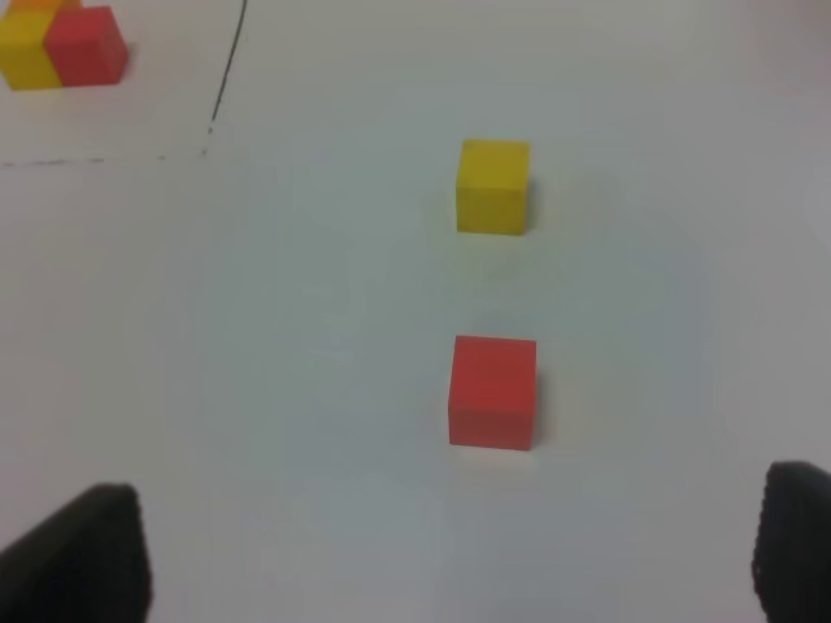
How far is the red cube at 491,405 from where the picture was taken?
About 36.9 cm.

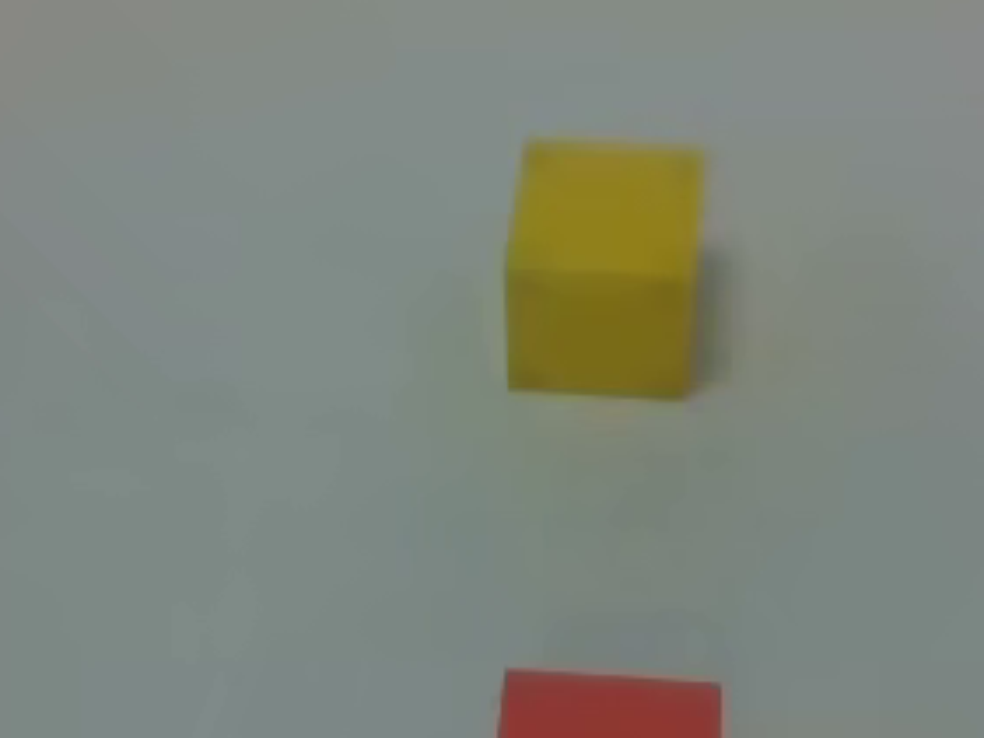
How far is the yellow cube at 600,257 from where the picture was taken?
About 45.5 cm.

